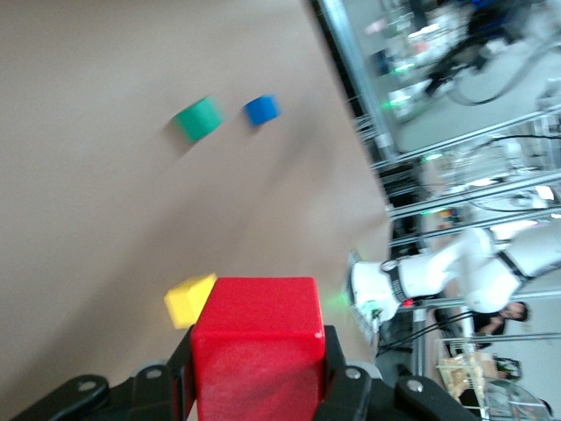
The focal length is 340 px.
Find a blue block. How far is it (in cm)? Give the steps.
Position in the image: (264, 109)
Edges: (248, 116), (276, 103)
Size in pixels = √((276 − 248)² + (116 − 103)²) = 31 px
Real size ≈ 6.5 cm
Distance = focal length × real size ÷ size in pixels = 340 × 6.5 ÷ 31 = 71.3 cm
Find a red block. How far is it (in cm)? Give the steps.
Position in the image: (258, 339)
Edges: (192, 349), (324, 349)
Size in pixels = 324 − 192 = 132 px
Real size ≈ 4.8 cm
Distance = focal length × real size ÷ size in pixels = 340 × 4.8 ÷ 132 = 12.4 cm
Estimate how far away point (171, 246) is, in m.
0.494
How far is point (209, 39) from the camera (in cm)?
68.2
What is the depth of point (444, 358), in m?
1.970
